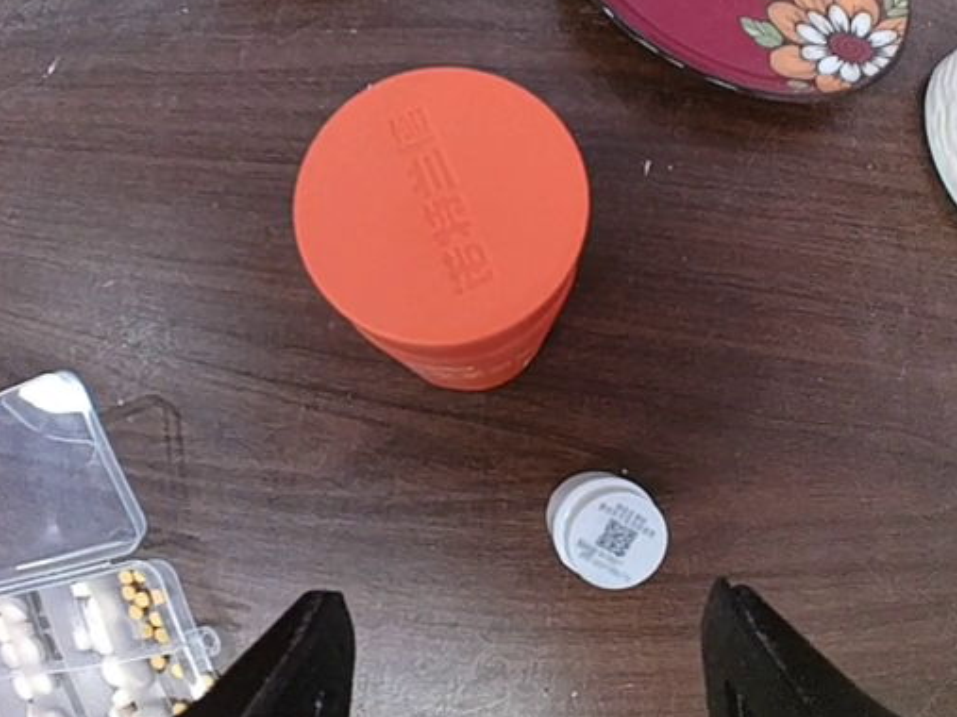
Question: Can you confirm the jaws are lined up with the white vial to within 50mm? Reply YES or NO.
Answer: YES

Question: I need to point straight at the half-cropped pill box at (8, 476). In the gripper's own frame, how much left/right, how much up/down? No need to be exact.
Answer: left: 180mm, down: 43mm

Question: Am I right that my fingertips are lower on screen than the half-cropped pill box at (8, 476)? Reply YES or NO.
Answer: YES

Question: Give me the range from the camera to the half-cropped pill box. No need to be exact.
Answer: about 168mm

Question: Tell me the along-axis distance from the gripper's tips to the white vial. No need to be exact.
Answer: about 49mm

